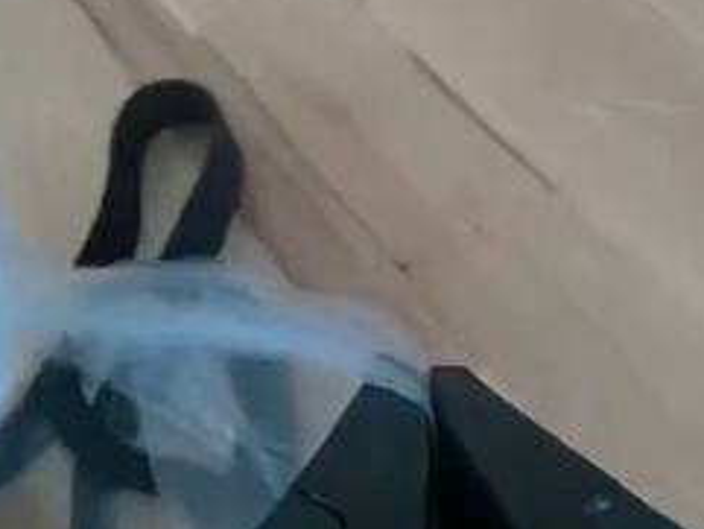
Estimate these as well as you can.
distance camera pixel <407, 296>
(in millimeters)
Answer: 201
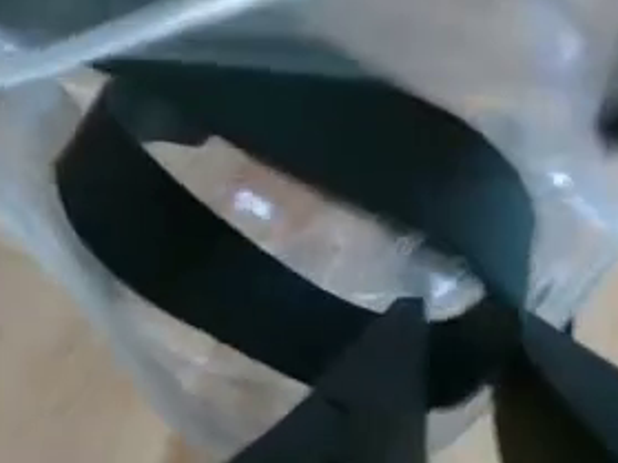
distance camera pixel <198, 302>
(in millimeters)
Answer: 114
